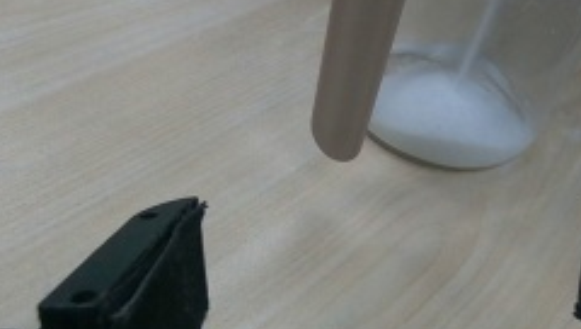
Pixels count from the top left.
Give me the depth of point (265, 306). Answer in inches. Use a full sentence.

In this image, the depth of point (265, 306) is roughly 5.6 inches.

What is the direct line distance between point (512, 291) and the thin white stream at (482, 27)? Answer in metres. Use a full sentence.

The estimated distance from the thin white stream at (482, 27) to point (512, 291) is 0.078 metres.

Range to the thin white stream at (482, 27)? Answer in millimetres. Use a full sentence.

Along the camera's viewing axis, the thin white stream at (482, 27) is 140 millimetres out.

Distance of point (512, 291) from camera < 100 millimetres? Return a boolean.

False

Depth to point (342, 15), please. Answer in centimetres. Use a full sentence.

The camera is separated from point (342, 15) by 12.4 centimetres.

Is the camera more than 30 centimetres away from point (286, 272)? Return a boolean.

False

